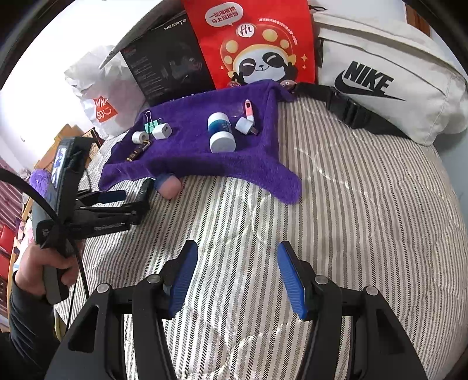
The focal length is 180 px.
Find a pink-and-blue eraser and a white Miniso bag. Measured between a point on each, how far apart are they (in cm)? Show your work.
Pink-and-blue eraser: at (169, 187), depth ≈ 23.6 cm
White Miniso bag: at (99, 96), depth ≈ 30.5 cm
Difference in the image plane ≈ 36.3 cm
Depth difference = 30.5 - 23.6 = 6.9 cm
Straight-line distance = √(difference in the image plane² + depth difference²) = √(36.3² + 6.9²) = 36.9 cm
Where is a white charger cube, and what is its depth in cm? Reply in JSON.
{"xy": [161, 131], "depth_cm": 31.4}
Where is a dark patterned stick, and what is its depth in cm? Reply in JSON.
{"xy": [139, 152], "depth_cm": 32.1}
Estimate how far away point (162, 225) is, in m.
0.224
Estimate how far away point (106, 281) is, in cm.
19.6
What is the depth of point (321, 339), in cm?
4.2
